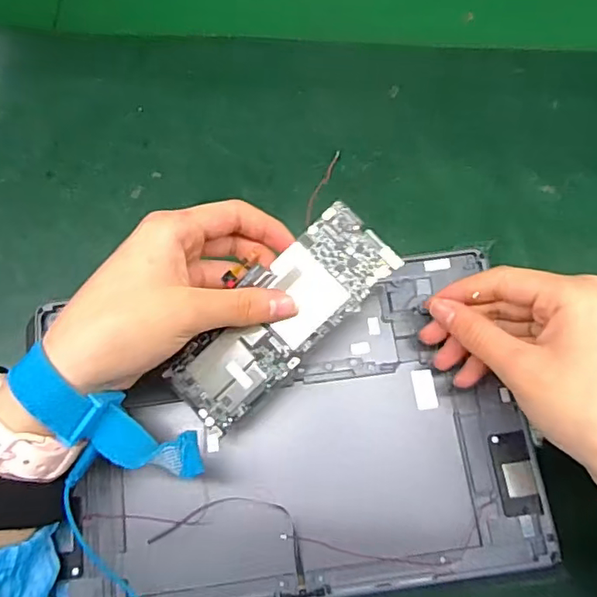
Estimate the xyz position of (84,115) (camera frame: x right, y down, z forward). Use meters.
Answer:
(-0.150, -0.129, 0.374)

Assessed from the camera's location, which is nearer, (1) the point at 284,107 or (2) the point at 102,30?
(1) the point at 284,107

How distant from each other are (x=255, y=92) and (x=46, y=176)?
0.505 ft

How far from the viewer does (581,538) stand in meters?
0.302

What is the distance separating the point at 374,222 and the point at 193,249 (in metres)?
0.141

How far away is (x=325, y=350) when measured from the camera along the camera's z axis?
0.997 feet

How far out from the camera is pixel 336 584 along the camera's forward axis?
26.8 centimetres

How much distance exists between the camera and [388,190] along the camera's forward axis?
1.171 ft

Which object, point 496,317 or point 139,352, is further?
point 496,317

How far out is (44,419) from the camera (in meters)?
0.225

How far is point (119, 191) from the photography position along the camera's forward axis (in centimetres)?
35.6

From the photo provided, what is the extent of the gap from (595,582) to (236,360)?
0.748ft

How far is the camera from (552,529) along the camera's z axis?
271 millimetres

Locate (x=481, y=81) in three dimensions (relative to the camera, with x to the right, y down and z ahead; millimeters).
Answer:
(130, -154, 376)

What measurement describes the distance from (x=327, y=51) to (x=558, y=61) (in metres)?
0.164

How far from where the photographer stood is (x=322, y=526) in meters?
0.280

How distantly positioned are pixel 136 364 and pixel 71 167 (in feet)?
0.650

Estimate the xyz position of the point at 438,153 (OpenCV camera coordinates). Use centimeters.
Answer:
(9.5, -10.0, 36.4)

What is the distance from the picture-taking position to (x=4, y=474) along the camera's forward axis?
0.225 m

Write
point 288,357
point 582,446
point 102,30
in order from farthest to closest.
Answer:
point 102,30
point 288,357
point 582,446

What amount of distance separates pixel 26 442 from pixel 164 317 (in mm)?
76

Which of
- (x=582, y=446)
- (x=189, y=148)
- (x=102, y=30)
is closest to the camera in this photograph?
(x=582, y=446)

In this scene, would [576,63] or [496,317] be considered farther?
[576,63]
